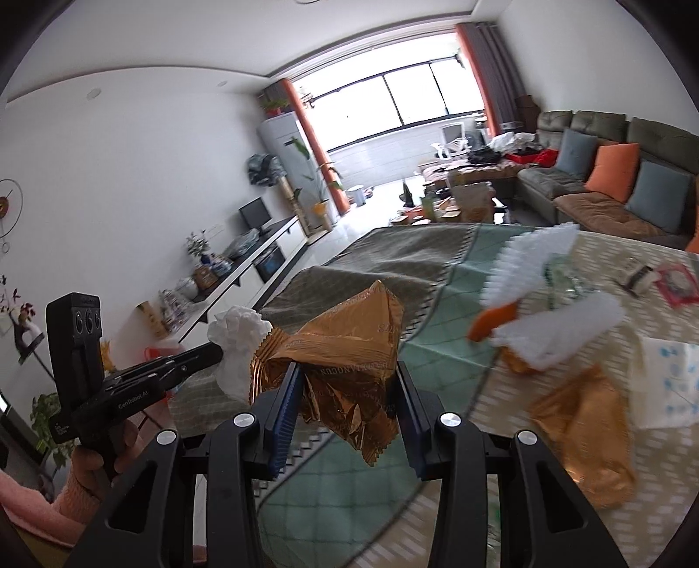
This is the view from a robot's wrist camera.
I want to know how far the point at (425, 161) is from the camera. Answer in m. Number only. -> 4.11
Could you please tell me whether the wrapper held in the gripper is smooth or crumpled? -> The wrapper in the gripper is crumpled.
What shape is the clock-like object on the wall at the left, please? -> It is round.
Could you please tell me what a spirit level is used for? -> A spirit level is used to check whether a surface is perfectly horizontal or vertical.
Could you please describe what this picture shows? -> A black gripper holds a crumpled, shiny gold wrapper above a cloth-covered surface scattered with other wrappers and packaging, in a living room with a sofa, cushions and a large window, while a hand holds another black device at the left.
